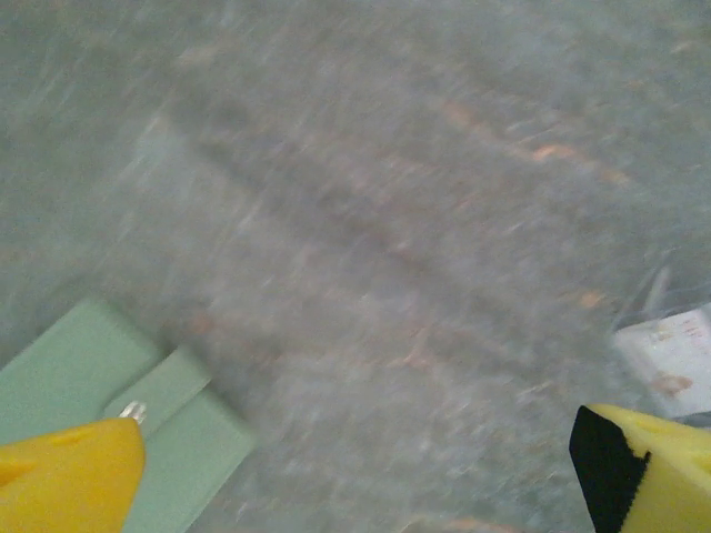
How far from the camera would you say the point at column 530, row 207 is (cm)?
The depth is 30.8 cm.
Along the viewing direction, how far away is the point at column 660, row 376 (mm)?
It's about 321 mm away.
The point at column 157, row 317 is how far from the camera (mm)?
The point at column 157, row 317 sits about 218 mm away.
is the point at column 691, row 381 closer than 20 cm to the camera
no
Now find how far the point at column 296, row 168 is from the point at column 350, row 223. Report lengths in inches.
Best guess: 1.8 in.
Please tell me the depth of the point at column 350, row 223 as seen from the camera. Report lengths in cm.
Around 25.9 cm.
